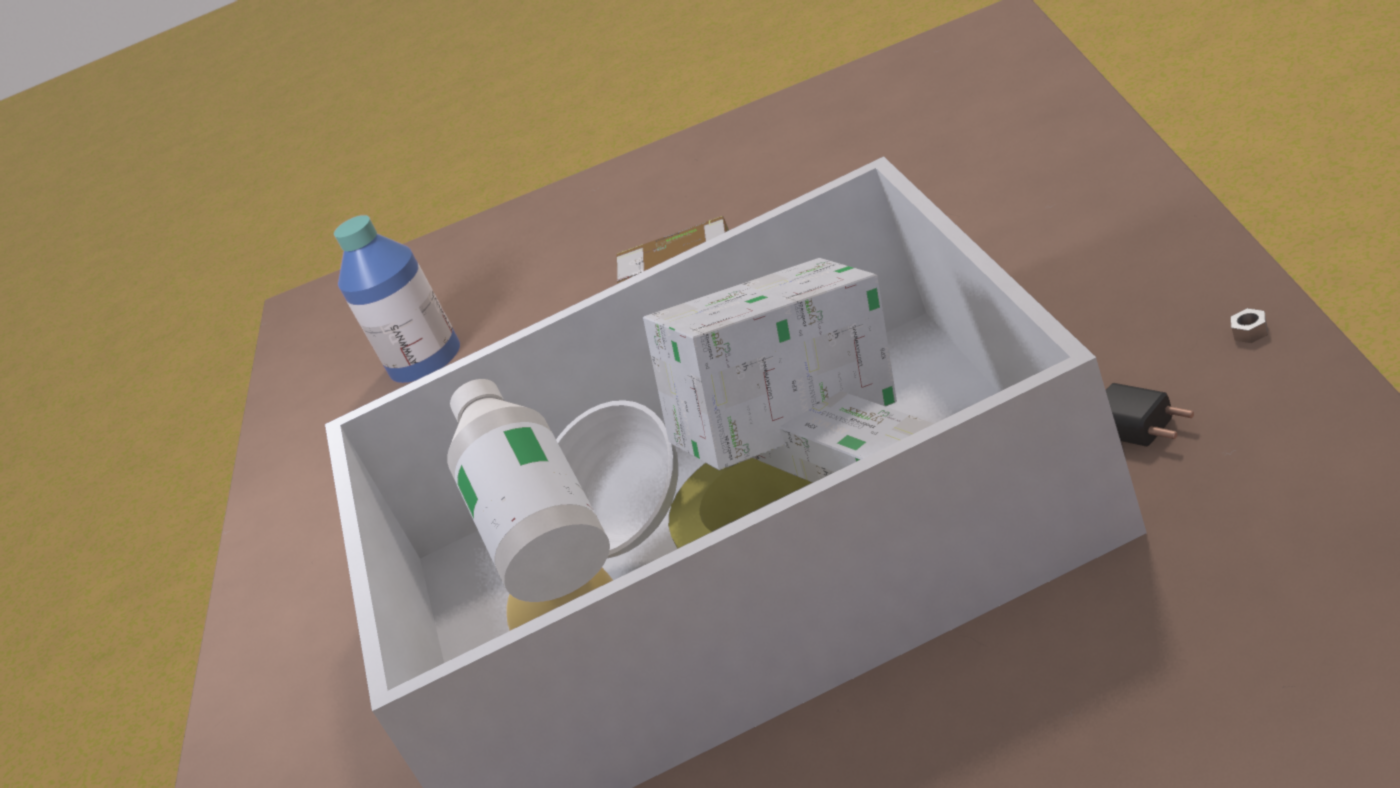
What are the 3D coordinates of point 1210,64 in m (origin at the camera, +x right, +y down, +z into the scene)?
(0.849, -0.548, 2.840)

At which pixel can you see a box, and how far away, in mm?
(767, 357), 951 mm

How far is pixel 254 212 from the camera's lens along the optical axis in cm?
388.3

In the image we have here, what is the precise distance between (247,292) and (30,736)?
125.1 cm

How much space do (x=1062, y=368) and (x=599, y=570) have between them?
0.279 metres

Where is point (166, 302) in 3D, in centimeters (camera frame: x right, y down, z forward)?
(-113.8, -19.5, 364.3)

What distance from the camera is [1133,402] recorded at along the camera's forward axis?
97.9cm

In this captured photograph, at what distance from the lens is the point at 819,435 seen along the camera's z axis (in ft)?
3.108

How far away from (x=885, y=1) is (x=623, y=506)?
269.1 centimetres

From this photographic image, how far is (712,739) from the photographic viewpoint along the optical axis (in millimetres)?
905

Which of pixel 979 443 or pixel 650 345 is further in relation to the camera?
pixel 650 345

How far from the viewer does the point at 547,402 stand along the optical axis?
1.119 meters

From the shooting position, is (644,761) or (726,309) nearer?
(644,761)

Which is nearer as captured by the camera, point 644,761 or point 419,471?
point 644,761

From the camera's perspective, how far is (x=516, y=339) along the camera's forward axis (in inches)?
43.03

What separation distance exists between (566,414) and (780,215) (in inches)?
7.55

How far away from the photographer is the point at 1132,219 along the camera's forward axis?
3.844 ft

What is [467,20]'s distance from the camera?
4.440 metres
